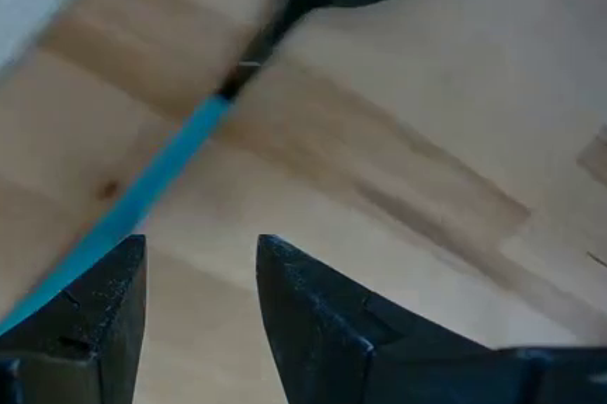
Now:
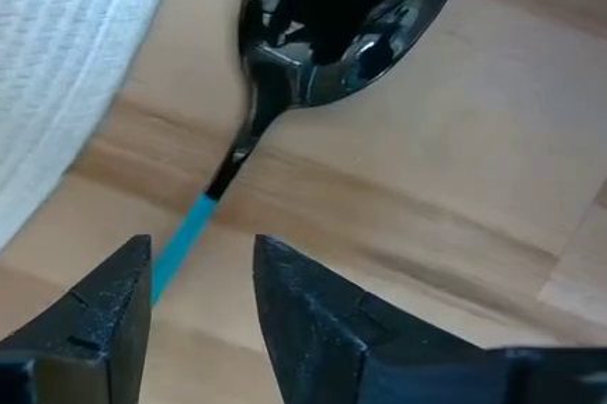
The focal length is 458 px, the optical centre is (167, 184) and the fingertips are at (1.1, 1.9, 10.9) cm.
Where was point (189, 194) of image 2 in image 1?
[187, 97]
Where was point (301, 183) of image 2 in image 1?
[307, 98]
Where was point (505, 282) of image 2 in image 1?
[473, 229]
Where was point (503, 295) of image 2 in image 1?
[468, 241]
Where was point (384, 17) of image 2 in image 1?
out of view
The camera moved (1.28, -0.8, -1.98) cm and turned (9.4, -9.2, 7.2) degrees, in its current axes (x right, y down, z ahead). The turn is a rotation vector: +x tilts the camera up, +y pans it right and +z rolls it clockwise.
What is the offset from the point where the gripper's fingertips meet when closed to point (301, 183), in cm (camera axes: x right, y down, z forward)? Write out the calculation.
In image 1: (307, 98)
Lens distortion: small
Without the rotation = (307, 98) rotated by (-9.4, 9.2, -7.2) degrees = (380, 149)
Disparity in x = 380 − 301 = 79 px
Pixels from centre = 380 − 167 = 213 px
Depth = (focal length × move right − pixels from centre × move ahead) / disparity = (458 × 1.28 − 213 × (-1.98)) / 79 = (586.24 − (-421.74)) / 79 = 1007.98 / 79 = 12.8 cm
Right of the camera = (x − centre x) × depth / focal length = (301 − 167) × 12.8 / 458 = 3.7 cm
Down from the camera = (y − centre y) × depth / focal length = (183 − 184) × 12.8 / 458 = 0.0 cm
Offset = (right, down, depth) − fingertips = (3.7, 0.0, 12.8) − (1.1, 1.9, 10.9) = (2.6, -1.9, 1.9) cm
Between the fingers? no
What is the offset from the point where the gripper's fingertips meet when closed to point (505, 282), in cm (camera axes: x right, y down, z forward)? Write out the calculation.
In image 1: (473, 229)
Lens distortion: small
Without the rotation = (473, 229) rotated by (-9.4, 9.2, -7.2) degrees = (612, 268)
Disparity in x = 612 − 505 = 107 px
Pixels from centre = 612 − 167 = 445 px
Depth = (focal length × move right − pixels from centre × move ahead) / disparity = (458 × 1.28 − 445 × (-1.98)) / 107 = (586.24 − (-881.1)) / 107 = 1467.34 / 107 = 13.7 cm
Right of the camera ≈ 10.3 cm
Down from the camera ≈ 3.0 cm
Offset = (right, down, depth) − fingertips = (10.3, 3.0, 13.7) − (1.1, 1.9, 10.9) = (9.2, 1.1, 2.8) cm
Between the fingers? no
